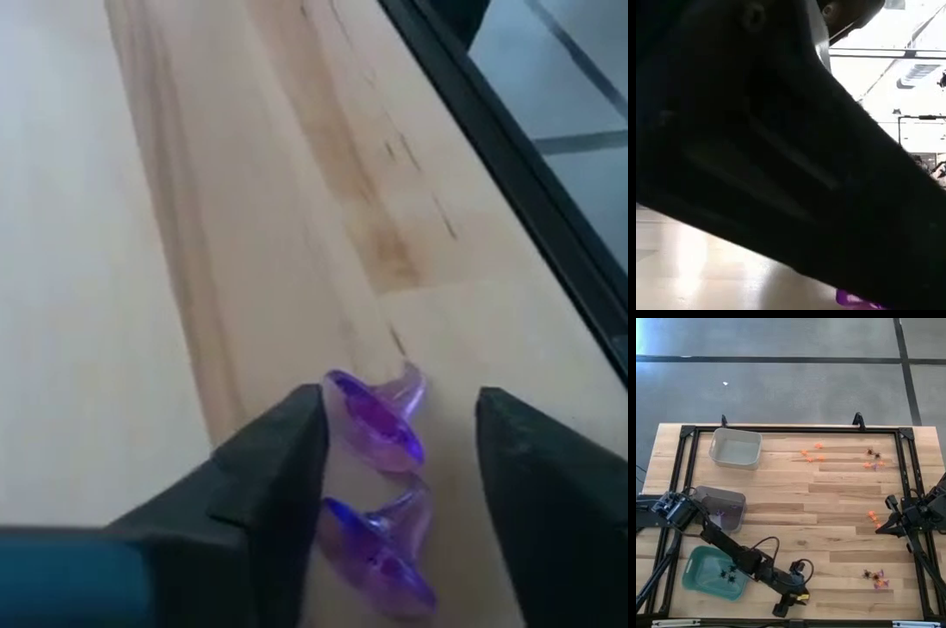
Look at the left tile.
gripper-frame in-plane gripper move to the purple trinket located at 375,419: Left 0.006 m; down 0.001 m.
